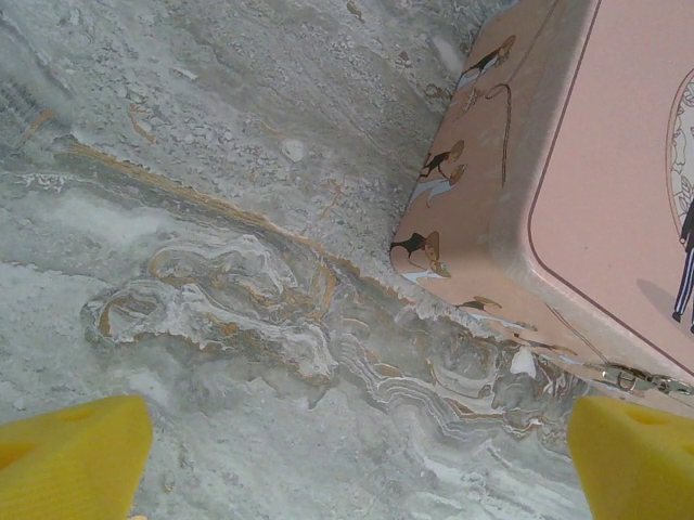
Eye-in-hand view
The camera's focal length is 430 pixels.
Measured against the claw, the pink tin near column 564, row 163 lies right.
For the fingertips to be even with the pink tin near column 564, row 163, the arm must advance 0.081m.
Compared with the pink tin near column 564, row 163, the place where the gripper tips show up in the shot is lower.
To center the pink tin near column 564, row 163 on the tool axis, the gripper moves 0.074m to the right and 0.037m up.
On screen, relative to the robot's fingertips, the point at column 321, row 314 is higher.
